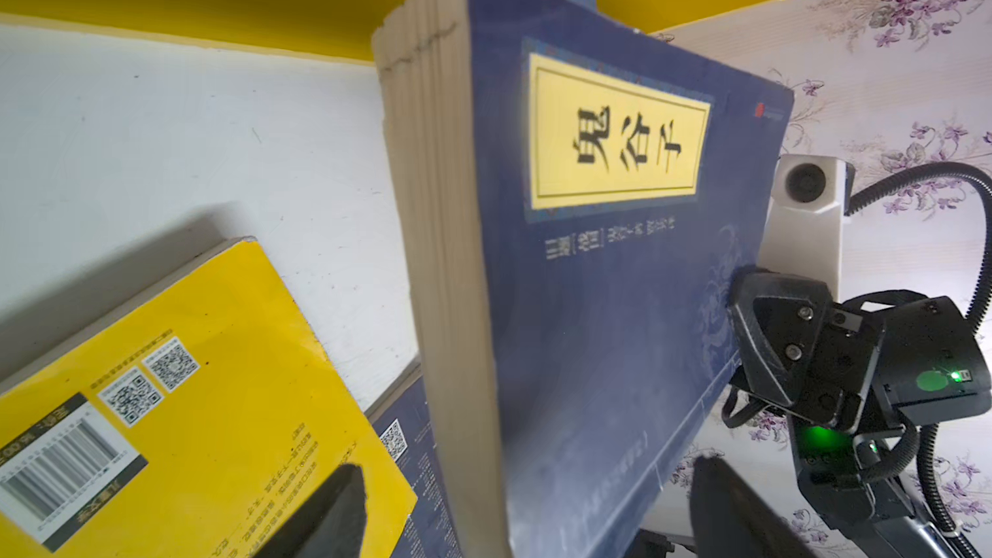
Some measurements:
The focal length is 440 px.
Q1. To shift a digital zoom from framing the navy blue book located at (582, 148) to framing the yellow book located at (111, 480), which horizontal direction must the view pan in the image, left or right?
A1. Left

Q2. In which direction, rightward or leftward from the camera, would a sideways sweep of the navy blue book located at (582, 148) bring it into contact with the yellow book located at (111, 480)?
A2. Leftward

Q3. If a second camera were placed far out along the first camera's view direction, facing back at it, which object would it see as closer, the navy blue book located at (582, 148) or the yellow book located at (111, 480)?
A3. The yellow book

